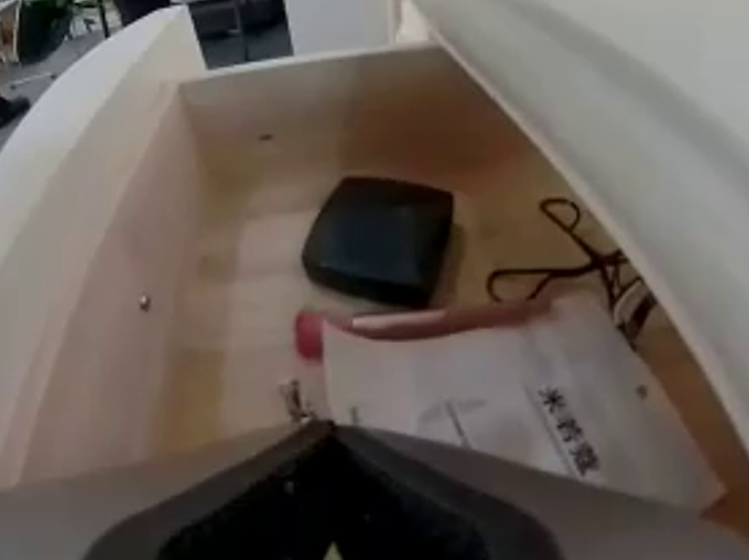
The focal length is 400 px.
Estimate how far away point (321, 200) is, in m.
0.242
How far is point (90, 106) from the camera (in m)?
0.149
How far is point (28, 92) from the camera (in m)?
1.870
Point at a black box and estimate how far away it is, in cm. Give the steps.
Pixel: (375, 240)
Edge pixels: (311, 224), (444, 257)
Size in pixels = √((444 - 311)² + (257 - 224)²) = 137 px
Physical size ≈ 6.8 cm
Distance from the camera = focal length × physical size / size in pixels = 400 × 6.8 / 137 = 19.9 cm
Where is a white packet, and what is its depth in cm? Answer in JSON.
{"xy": [542, 413], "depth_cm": 14.1}
